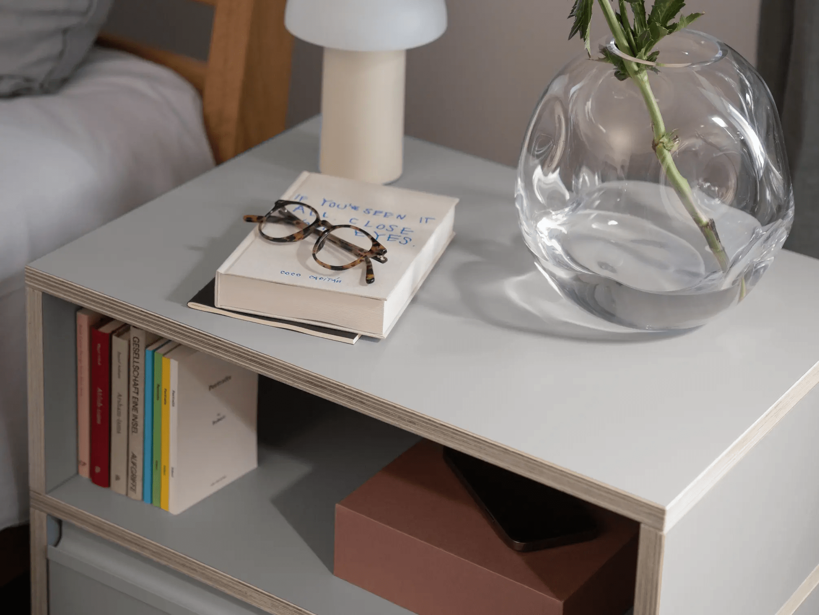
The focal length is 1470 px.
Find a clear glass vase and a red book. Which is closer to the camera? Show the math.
Clear glass vase: at (636, 198), depth ≈ 118.9 cm
Red book: at (101, 403), depth ≈ 137.9 cm
Comparison: 118.9 < 137.9
Closer: clear glass vase
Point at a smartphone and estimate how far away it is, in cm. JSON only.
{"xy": [522, 506], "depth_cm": 128.1}
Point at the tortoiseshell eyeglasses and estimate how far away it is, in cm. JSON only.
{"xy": [327, 240], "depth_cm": 128.2}
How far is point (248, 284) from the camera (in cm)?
122.7
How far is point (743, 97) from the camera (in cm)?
118.8
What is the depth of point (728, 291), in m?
1.202
